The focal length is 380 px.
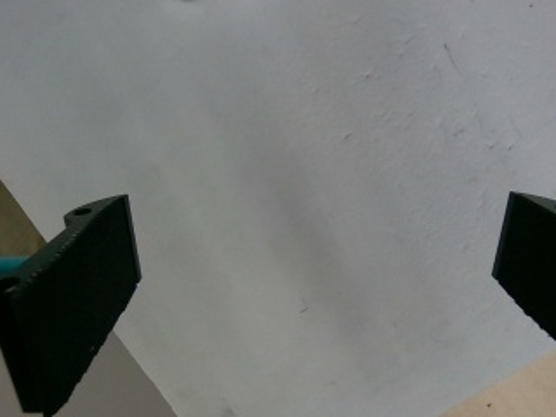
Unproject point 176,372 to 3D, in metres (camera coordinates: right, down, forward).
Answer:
(-0.059, 0.095, 0.218)

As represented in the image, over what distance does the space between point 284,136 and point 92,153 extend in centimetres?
10.2

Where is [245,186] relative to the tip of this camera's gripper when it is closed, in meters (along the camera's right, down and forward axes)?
(-0.026, -0.018, 0.092)

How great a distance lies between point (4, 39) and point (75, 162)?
0.231 ft

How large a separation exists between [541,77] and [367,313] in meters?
0.158

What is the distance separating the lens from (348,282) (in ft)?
0.697

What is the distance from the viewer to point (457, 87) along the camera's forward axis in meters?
0.199

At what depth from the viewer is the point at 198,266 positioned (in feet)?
0.688

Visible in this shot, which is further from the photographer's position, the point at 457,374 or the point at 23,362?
the point at 457,374

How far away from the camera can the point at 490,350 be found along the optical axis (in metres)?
0.220

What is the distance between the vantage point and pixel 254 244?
20.8 cm

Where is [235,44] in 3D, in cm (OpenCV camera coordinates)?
(-2.2, -8.4, 19.3)

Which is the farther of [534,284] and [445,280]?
[445,280]

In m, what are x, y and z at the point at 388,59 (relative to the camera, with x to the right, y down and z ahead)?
(0.057, -0.078, 0.196)

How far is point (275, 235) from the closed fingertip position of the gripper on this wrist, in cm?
9.6

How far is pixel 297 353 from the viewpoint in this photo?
218 millimetres

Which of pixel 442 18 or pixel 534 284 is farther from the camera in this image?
pixel 442 18

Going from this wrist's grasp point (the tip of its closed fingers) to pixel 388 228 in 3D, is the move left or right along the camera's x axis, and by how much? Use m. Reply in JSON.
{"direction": "right", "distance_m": 0.052}

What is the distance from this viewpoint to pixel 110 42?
19.2 cm

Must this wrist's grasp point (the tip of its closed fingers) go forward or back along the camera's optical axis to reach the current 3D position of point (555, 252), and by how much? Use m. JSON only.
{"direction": "back", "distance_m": 0.033}

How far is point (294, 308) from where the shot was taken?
0.214 metres

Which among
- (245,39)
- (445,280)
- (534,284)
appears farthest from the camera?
(445,280)

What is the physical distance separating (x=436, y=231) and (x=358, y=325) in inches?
2.71

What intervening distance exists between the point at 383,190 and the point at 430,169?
1.09 inches

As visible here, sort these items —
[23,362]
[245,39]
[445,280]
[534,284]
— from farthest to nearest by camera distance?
[445,280] > [245,39] > [534,284] > [23,362]

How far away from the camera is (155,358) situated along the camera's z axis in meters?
0.217

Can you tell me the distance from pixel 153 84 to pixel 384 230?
0.479ft
